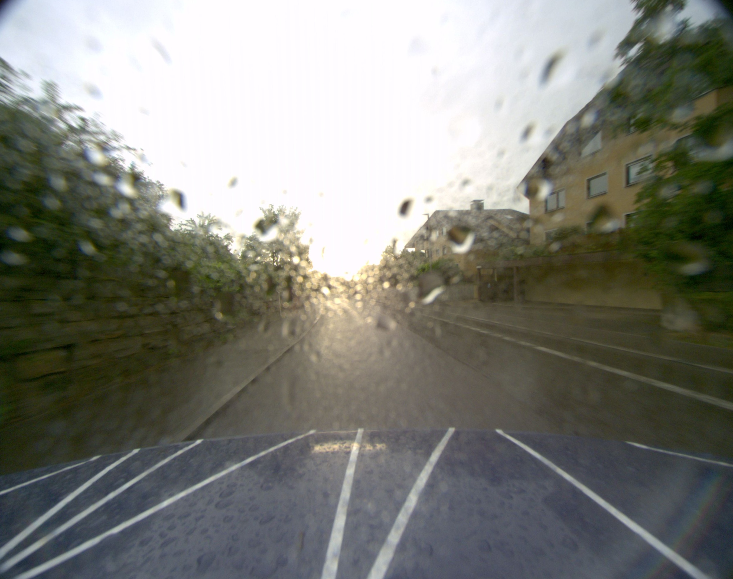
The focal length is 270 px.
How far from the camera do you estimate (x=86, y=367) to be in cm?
435

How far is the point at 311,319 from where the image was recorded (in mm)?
15988

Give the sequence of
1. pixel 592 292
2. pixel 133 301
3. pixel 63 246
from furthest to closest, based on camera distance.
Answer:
pixel 592 292
pixel 133 301
pixel 63 246

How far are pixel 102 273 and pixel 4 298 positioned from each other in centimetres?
102

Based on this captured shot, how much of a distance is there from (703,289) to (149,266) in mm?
13588

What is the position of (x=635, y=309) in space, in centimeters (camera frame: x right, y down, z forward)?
(1276, 96, 1301)

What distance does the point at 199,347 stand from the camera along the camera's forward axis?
736 cm

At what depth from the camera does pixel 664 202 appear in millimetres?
6737

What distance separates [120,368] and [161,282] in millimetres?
2439

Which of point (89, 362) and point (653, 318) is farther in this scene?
point (653, 318)

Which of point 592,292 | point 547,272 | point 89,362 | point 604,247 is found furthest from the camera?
point 547,272

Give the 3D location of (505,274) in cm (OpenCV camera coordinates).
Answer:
(1111, -117, 2187)

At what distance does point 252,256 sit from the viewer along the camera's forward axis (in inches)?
1050

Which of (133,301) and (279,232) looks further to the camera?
(279,232)

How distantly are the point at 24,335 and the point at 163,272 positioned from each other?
3.78 meters

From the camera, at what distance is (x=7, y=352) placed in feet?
11.0

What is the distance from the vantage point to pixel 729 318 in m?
5.93

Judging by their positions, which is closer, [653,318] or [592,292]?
[653,318]

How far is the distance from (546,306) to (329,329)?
43.1 ft

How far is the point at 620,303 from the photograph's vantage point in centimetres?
1375

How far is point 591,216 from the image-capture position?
17122 mm

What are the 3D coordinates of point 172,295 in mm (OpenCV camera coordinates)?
(-5011, 166, 6828)

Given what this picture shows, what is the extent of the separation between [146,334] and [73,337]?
5.00 feet
